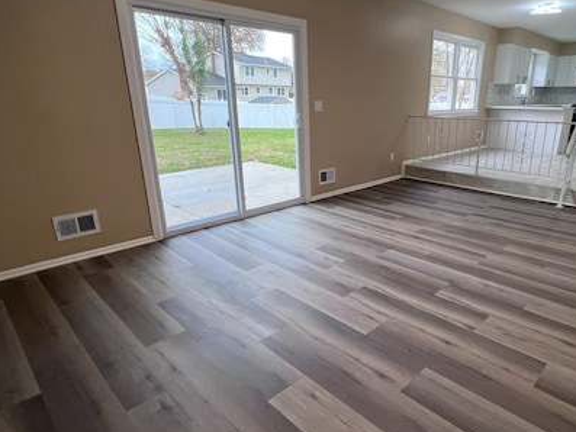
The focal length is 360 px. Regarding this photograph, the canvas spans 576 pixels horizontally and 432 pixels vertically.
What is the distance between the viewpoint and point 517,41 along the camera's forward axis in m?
6.78

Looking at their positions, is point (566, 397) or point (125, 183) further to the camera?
point (125, 183)

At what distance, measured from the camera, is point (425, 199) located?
181 inches

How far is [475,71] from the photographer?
22.2 feet

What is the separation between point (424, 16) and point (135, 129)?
15.0ft

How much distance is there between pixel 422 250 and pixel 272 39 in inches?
107

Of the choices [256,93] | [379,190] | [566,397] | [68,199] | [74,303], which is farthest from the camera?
[379,190]

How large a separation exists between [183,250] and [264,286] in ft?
3.46

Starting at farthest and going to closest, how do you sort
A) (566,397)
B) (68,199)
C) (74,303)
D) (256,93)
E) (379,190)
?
(379,190), (256,93), (68,199), (74,303), (566,397)

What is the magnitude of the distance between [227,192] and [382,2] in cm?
325

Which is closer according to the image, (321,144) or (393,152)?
(321,144)

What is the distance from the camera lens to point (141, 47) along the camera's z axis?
3.23 metres

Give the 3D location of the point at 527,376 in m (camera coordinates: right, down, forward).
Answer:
(1.17, 0.78, 1.59)

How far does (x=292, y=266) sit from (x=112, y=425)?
5.19ft

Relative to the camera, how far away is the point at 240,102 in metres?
3.80

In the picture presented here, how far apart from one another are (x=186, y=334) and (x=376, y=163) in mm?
4065

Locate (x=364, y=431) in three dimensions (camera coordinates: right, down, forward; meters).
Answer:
(0.32, 0.87, 1.41)

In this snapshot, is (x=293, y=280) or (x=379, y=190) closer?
(x=293, y=280)

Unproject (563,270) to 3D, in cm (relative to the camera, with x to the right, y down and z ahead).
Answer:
(217, 43, 254)

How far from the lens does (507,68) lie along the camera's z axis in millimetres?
6793

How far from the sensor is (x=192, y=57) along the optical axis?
3523 millimetres

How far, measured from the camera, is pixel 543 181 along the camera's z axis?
4373 millimetres

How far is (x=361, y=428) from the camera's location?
1429 millimetres
